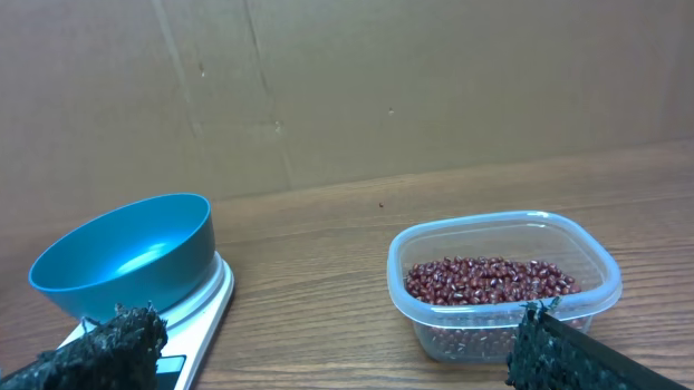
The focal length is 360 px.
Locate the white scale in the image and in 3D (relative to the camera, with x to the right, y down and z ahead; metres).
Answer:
(202, 313), at (-0.142, 0.117, 0.353)

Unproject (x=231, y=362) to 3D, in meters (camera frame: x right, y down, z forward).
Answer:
(-0.104, 0.151, 0.323)

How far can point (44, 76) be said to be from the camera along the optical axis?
1.938 feet

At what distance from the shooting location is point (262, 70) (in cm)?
56.9

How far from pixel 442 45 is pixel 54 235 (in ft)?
2.446

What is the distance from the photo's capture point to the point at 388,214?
1.675 ft

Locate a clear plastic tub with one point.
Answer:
[498, 323]

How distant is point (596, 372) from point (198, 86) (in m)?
0.628

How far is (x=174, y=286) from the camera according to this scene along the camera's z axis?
328 mm

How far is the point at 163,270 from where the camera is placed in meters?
0.311

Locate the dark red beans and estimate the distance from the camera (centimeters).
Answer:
[480,279], 30.1 centimeters

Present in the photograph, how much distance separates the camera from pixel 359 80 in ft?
1.856

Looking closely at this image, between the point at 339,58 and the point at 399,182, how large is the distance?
0.217 metres

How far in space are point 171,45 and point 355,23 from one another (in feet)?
0.947

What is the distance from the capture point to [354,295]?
0.373 meters

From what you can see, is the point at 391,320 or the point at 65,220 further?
the point at 65,220

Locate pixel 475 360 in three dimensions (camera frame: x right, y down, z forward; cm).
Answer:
(9.6, 12.3, 26.9)

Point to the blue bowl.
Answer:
(123,257)

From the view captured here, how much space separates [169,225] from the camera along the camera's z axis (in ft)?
1.417

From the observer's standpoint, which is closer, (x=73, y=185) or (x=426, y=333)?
(x=426, y=333)
